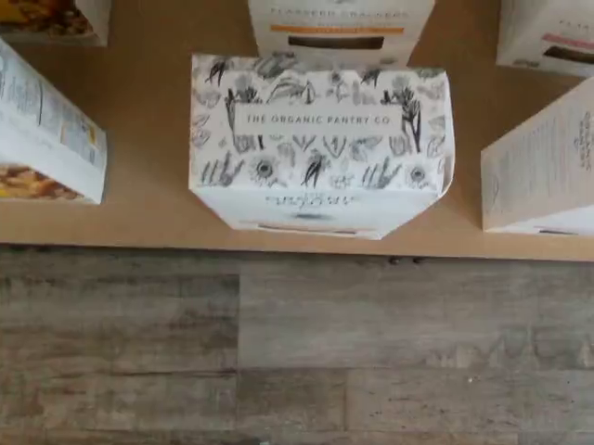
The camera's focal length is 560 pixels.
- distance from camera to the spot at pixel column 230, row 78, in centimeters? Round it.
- 26 cm
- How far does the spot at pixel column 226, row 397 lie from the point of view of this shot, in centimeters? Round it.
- 49 cm
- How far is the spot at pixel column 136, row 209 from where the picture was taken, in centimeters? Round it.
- 44 cm
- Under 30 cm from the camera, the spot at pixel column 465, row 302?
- no
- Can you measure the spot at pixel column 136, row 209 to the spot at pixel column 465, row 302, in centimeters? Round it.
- 30 cm
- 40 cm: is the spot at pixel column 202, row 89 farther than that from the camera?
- no
